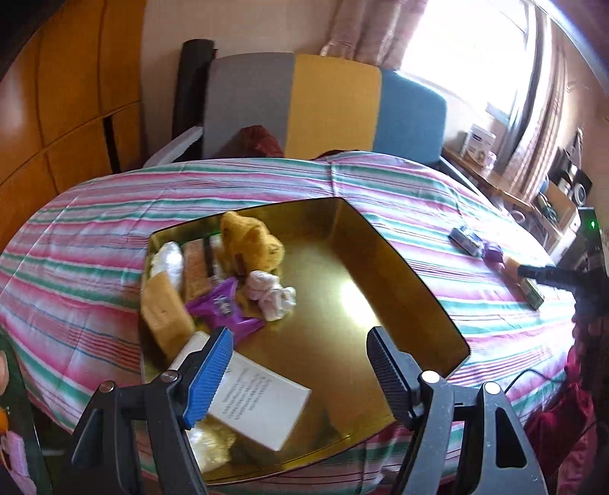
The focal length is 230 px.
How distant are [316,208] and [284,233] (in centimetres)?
5.8

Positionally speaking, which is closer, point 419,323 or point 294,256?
point 419,323

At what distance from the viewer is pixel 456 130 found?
1.060 metres

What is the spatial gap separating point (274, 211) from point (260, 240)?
8.6cm

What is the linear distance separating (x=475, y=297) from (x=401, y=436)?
0.858 ft

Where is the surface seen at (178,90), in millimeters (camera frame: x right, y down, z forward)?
(-562, -813, 752)

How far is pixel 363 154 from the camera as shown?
0.561 meters

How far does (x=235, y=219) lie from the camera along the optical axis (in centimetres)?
24.3

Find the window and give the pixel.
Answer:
[476,57]

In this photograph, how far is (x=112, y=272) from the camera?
25.8 centimetres

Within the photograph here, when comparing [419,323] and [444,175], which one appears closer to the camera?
[419,323]

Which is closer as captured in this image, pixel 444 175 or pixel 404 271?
pixel 404 271

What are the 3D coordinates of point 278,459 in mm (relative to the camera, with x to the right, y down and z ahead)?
(-17, 160, 144)

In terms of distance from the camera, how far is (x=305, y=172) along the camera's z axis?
1.600 ft

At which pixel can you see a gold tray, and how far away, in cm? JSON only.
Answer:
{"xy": [399, 266], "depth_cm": 25.4}

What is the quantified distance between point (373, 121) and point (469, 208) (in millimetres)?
578

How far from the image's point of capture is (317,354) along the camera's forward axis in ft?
0.716

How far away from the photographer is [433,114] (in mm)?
802

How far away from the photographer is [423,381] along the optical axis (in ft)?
0.223
